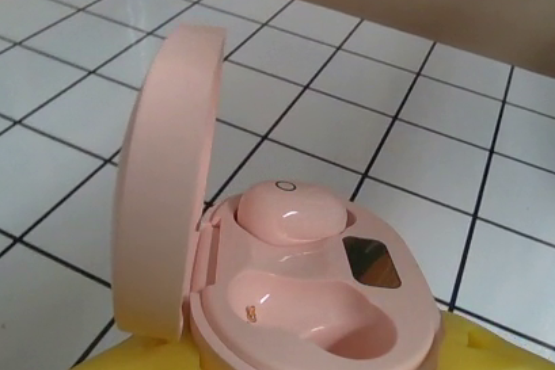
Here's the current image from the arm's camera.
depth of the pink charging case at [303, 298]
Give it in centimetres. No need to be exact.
9 centimetres
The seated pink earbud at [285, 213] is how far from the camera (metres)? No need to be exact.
0.10 metres
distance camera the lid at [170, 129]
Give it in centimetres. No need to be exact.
7 centimetres
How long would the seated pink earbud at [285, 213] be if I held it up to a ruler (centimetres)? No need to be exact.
2 centimetres
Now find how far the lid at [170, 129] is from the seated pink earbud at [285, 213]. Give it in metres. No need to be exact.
0.04 metres
